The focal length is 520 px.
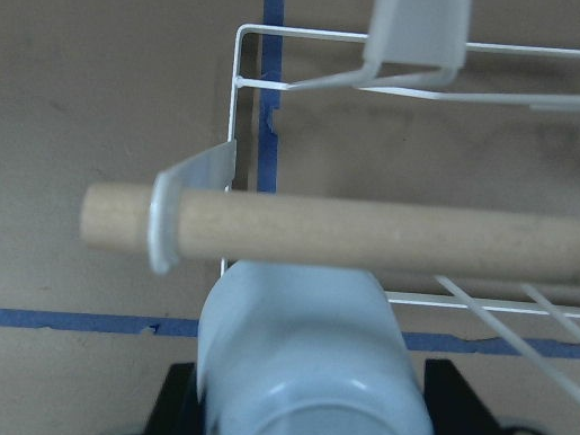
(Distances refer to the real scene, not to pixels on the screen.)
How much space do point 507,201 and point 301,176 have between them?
0.10 metres

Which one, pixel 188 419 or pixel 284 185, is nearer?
pixel 188 419

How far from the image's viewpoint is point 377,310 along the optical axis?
15.8 centimetres

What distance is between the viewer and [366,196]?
0.27m

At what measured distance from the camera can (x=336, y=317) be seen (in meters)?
0.14

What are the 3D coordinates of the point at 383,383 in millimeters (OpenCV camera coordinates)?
(22, 39, 125)

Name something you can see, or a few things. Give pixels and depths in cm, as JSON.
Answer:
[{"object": "cup", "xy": [303, 365], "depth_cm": 12.5}]

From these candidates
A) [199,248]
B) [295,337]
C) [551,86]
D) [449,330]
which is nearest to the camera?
[199,248]

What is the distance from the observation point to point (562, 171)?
0.27 metres

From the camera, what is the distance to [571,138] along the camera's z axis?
0.865 ft

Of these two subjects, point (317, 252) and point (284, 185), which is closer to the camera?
point (317, 252)

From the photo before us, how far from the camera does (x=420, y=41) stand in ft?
0.35

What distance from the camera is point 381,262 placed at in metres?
0.10

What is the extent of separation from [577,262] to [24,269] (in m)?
0.26

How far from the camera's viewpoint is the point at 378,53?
10.9 cm

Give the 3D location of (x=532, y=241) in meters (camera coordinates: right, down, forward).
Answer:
(0.044, 0.004, 0.097)

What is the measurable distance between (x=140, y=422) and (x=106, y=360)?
0.04 meters

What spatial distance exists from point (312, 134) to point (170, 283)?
10.7cm
